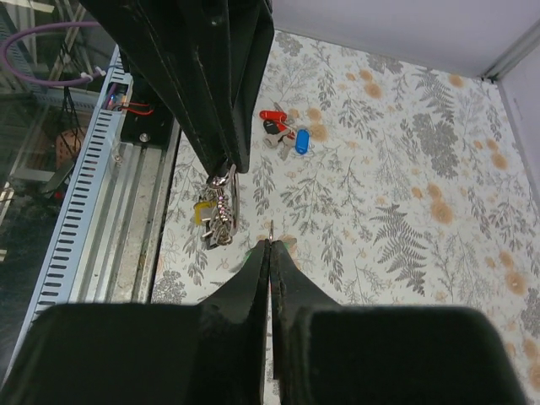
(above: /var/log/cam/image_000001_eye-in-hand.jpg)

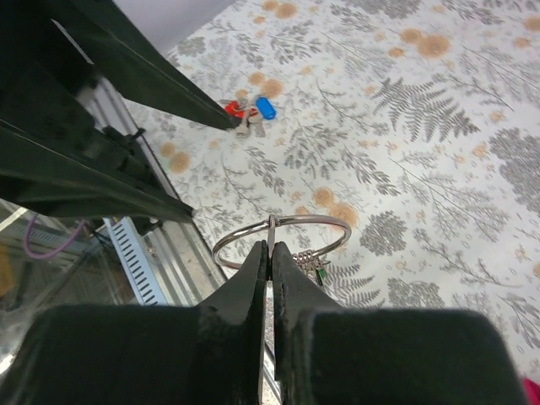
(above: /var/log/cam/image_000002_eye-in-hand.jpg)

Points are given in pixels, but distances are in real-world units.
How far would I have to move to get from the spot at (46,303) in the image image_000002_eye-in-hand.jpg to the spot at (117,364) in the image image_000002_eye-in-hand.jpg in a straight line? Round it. roughly 0.65 m
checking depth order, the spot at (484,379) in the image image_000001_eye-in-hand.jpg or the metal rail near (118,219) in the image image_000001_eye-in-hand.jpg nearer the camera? the spot at (484,379) in the image image_000001_eye-in-hand.jpg
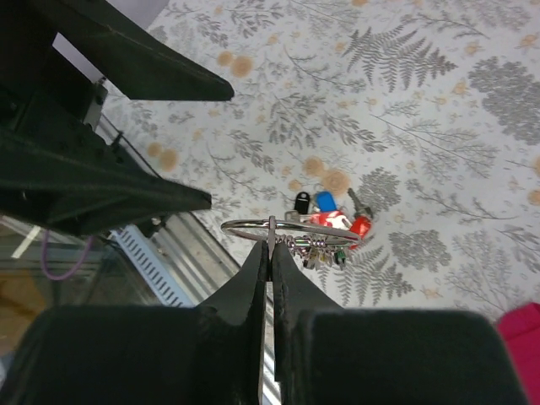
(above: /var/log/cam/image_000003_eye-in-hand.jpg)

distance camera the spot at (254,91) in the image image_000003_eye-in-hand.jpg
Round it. roughly 0.54 m
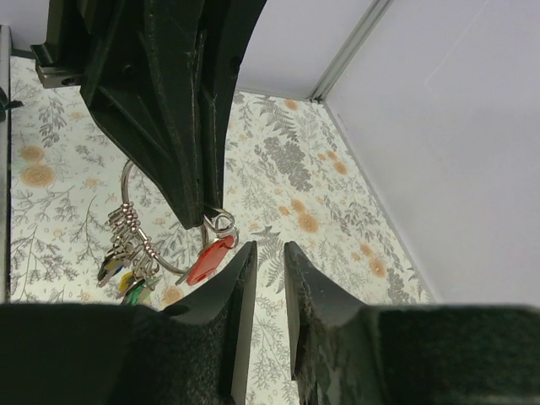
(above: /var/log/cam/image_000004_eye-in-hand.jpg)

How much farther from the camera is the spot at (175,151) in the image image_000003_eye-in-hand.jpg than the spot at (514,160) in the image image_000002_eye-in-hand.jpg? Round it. 0.14 m
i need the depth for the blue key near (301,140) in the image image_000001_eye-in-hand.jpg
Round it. roughly 0.57 m
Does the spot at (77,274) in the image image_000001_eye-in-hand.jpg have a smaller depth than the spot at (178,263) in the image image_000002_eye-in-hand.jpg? yes
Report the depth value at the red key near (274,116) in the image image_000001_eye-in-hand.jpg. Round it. roughly 0.58 m
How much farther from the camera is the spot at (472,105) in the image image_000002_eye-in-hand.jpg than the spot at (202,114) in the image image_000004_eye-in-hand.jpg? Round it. 0.31 m
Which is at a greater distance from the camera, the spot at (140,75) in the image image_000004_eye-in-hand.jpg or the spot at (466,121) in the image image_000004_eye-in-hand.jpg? the spot at (466,121) in the image image_000004_eye-in-hand.jpg
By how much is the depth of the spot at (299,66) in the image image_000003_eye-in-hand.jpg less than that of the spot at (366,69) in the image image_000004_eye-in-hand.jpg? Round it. 0.32 m
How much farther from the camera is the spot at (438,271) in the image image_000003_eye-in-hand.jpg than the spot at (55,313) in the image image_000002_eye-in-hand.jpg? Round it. 0.36 m
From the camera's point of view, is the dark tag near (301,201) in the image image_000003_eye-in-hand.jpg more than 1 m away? no
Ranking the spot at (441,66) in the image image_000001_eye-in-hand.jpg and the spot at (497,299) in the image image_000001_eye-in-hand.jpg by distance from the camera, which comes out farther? the spot at (441,66) in the image image_000001_eye-in-hand.jpg
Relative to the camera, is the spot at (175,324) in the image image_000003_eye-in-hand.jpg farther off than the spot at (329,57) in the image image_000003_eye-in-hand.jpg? no
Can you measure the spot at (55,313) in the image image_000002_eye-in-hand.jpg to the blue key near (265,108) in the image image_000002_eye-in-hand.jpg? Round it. roughly 0.54 m
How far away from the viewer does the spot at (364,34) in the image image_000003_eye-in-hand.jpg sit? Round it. roughly 0.49 m
